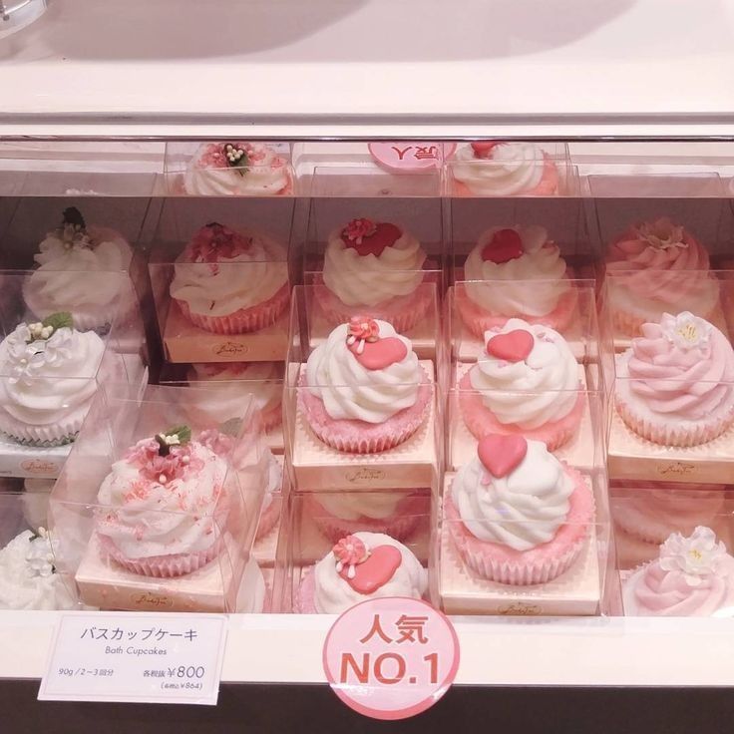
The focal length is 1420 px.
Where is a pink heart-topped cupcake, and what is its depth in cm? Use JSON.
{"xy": [518, 513], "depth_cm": 69.9}
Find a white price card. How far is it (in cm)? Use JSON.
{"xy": [136, 658], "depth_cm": 65.3}
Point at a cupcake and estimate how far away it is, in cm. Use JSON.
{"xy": [163, 506], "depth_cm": 70.5}
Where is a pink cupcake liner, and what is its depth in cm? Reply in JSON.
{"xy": [534, 557], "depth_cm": 69.7}
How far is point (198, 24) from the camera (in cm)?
69.5
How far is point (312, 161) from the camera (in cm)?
69.2
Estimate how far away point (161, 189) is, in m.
0.71
